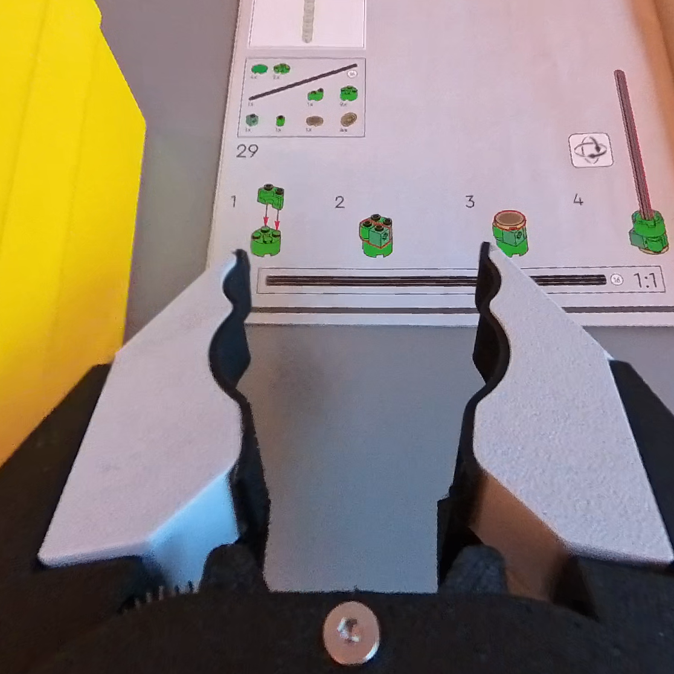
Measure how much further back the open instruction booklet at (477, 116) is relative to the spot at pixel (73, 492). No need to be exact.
About 123 millimeters.

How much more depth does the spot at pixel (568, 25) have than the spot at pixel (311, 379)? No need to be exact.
About 28 millimeters.

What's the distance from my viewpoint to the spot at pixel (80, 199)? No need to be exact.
About 146 millimeters.

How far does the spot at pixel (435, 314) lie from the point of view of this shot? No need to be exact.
About 178 millimeters.

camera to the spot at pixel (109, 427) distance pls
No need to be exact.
About 82 millimeters.

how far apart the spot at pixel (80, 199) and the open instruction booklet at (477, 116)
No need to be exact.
About 155 millimeters.

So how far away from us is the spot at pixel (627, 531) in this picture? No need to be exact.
About 63 millimeters.

